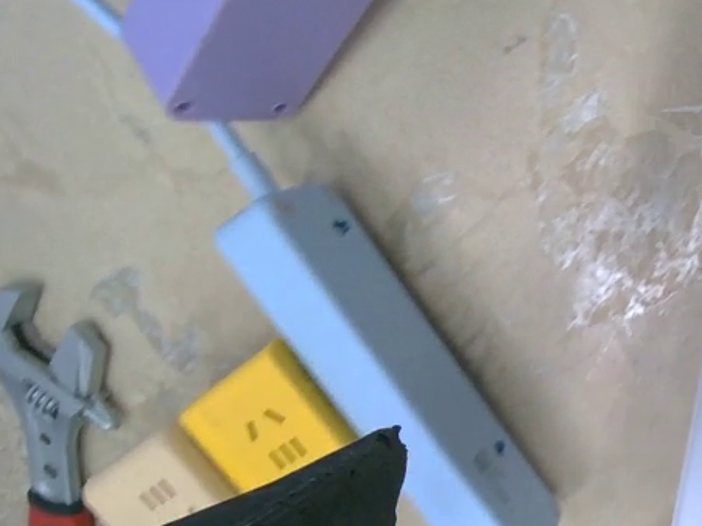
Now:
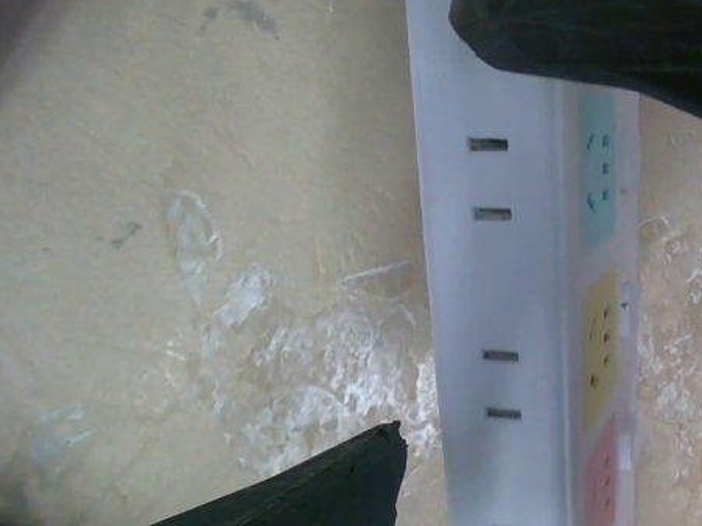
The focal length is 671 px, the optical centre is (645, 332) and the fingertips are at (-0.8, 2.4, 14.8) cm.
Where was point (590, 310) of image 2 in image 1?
out of view
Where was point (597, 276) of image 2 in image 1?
out of view
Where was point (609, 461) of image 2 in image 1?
out of view
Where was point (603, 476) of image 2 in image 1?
out of view
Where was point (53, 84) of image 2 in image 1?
out of view
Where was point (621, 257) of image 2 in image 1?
out of view
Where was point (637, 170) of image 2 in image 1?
out of view
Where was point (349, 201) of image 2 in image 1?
[683, 44]
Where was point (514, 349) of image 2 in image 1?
out of view
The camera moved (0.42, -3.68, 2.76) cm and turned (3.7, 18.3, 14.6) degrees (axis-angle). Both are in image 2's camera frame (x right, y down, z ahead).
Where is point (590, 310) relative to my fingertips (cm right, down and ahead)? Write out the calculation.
In image 1: out of view, so can't triangulate
Depth ≈ 14.7 cm
Right of the camera = (x − centre x) × depth / focal length = (590 − 645) × 14.7 / 671 = -1.2 cm
Down from the camera = (y − centre y) × depth / focal length = (310 − 332) × 14.7 / 671 = -0.5 cm
Offset = (right, down, depth) − fingertips = (-1.2, -0.5, 14.7) − (-0.8, 2.4, 14.8) = (-0.4, -2.9, -0.1) cm
Between the fingers? no
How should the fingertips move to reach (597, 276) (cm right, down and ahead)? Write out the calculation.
In image 1: out of view, so can't triangulate
Depth ≈ 15.3 cm
Right of the camera = (x − centre x) × depth / focal length = (597 − 645) × 15.3 / 671 = -1.1 cm
Down from the camera = (y − centre y) × depth / focal length = (276 − 332) × 15.3 / 671 = -1.3 cm
Offset = (right, down, depth) − fingertips = (-1.1, -1.3, 15.3) − (-0.8, 2.4, 14.8) = (-0.3, -3.7, 0.5) cm
Between the fingers? no
